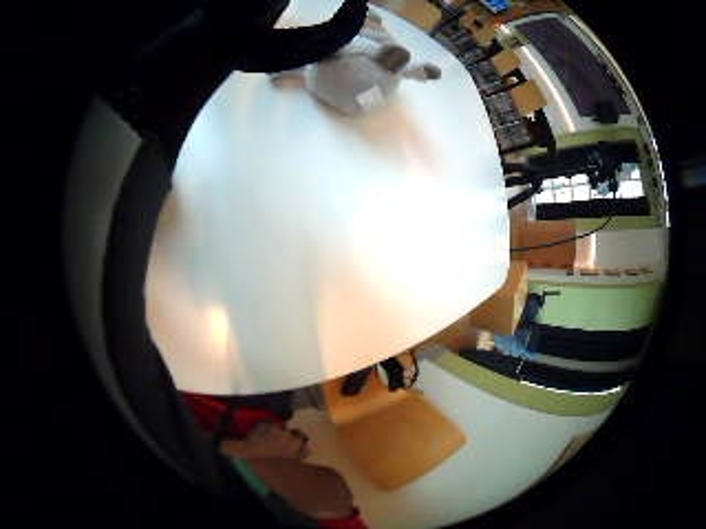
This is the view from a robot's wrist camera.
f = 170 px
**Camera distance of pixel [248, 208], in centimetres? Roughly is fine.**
Pixel [248, 208] lies at roughly 12 cm from the camera.

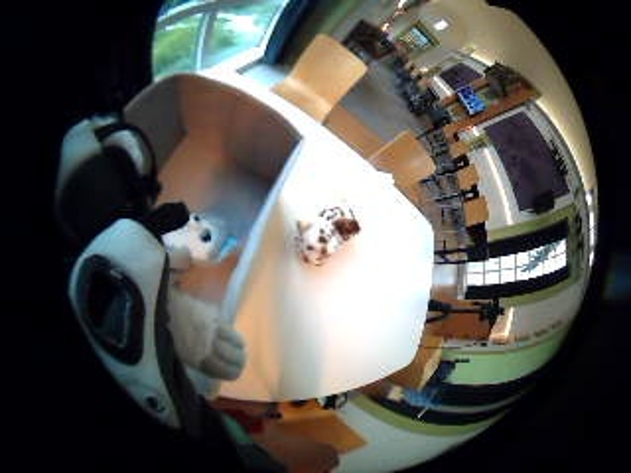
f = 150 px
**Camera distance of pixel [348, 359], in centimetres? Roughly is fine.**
Pixel [348, 359] lies at roughly 33 cm from the camera.

